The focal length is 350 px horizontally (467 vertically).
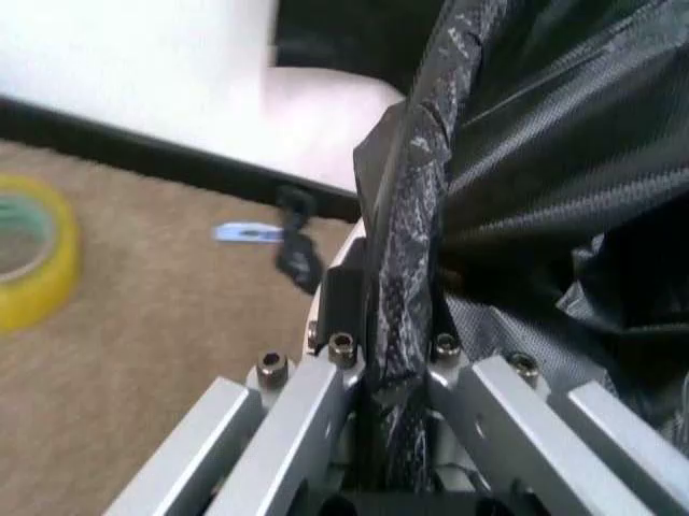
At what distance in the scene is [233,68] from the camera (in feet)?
1.38

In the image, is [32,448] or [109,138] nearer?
[32,448]

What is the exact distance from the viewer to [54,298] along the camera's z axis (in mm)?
357

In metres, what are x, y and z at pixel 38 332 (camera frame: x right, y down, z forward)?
(-0.309, 0.055, 0.349)

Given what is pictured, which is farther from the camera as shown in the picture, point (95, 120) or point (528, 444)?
point (95, 120)

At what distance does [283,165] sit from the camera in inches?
20.84

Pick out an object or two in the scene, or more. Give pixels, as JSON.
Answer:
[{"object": "garbage bag", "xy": [538, 139]}]

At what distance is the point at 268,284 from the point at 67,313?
0.23m

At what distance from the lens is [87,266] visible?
39.9 centimetres

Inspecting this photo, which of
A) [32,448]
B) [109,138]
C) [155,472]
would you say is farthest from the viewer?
[109,138]

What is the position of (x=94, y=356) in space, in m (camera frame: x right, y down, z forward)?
(-0.262, 0.076, 0.362)

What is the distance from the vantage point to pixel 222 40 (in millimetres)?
397

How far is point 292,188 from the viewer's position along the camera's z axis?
0.55 meters

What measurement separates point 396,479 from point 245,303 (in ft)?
1.35

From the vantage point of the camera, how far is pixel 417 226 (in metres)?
0.09

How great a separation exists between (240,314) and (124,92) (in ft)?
0.80

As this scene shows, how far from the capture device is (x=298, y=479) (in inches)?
2.67

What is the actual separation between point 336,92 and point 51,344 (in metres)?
0.39
